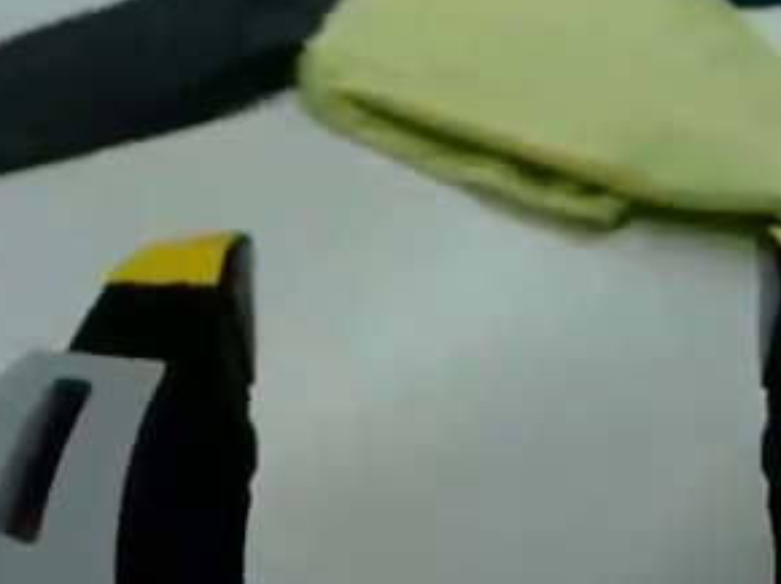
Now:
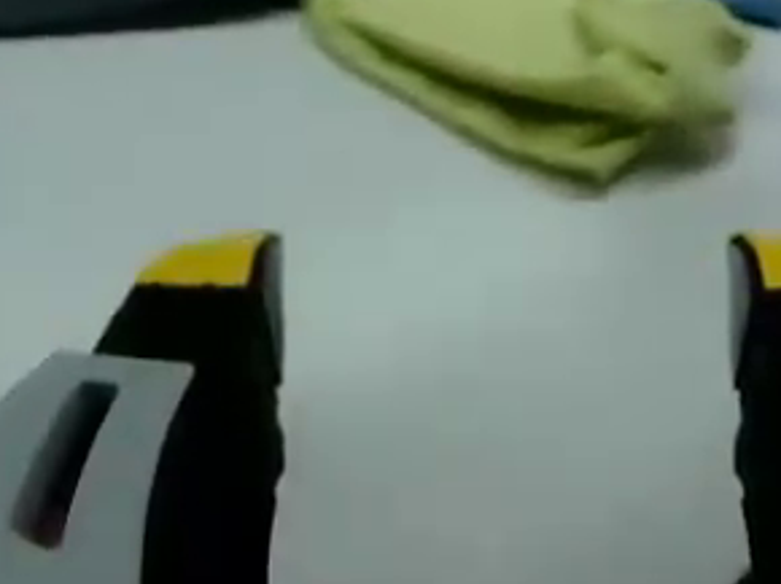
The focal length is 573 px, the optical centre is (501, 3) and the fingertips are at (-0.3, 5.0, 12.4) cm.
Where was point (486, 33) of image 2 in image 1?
[484, 78]
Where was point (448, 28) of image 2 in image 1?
[446, 80]
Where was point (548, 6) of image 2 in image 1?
[541, 34]
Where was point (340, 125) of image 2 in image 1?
[354, 203]
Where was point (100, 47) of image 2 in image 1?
[104, 162]
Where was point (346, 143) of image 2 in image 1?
[363, 221]
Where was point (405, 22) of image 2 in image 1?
[402, 82]
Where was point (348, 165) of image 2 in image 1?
[369, 243]
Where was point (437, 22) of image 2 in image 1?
[434, 76]
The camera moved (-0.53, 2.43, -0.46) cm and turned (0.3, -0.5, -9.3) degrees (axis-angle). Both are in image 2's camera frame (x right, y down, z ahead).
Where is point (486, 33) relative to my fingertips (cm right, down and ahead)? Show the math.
Same point in image 1: (484, 78)
Lens distortion: small
Corrected for the turn = (484, 78) rotated by (-0.3, 0.5, 9.3) degrees = (477, 78)
Shift in y = 78 − 33 = 45 px
Pixels from centre = 78 − 3 = 75 px
Depth = (focal length × move down − pixels from centre × move ahead) / shift = (573 × 2.43 − 75 × (-0.46)) / 45 = (1392.39 − (-34.5)) / 45 = 1426.89 / 45 = 31.7 cm
Right of the camera = (x − centre x) × depth / focal length = (486 − 501) × 31.7 / 573 = -0.8 cm
Down from the camera = (y − centre y) × depth / focal length = (33 − 3) × 31.7 / 573 = 1.7 cm
Offset = (right, down, depth) − fingertips = (-0.8, 1.7, 31.7) − (-0.3, 5.0, 12.4) = (-0.5, -3.3, 19.3) cm
If I closed now, would that point be between the fingertips? no
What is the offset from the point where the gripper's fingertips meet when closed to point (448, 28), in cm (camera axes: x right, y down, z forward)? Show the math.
Same point in image 1: (446, 80)
Lens distortion: small
Corrected for the turn = (446, 80) rotated by (-0.3, 0.5, 9.3) degrees = (439, 73)
Shift in y = 73 − 28 = 45 px
Pixels from centre = 73 − 3 = 70 px
Depth = (focal length × move down − pixels from centre × move ahead) / shift = (573 × 2.43 − 70 × (-0.46)) / 45 = (1392.39 − (-32.2)) / 45 = 1424.59 / 45 = 31.7 cm
Right of the camera = (x − centre x) × depth / focal length = (448 − 501) × 31.7 / 573 = -2.9 cm
Down from the camera = (y − centre y) × depth / focal length = (28 − 3) × 31.7 / 573 = 1.4 cm
Offset = (right, down, depth) − fingertips = (-2.9, 1.4, 31.7) − (-0.3, 5.0, 12.4) = (-2.6, -3.6, 19.3) cm
If I closed now, would that point be between the fingertips? no
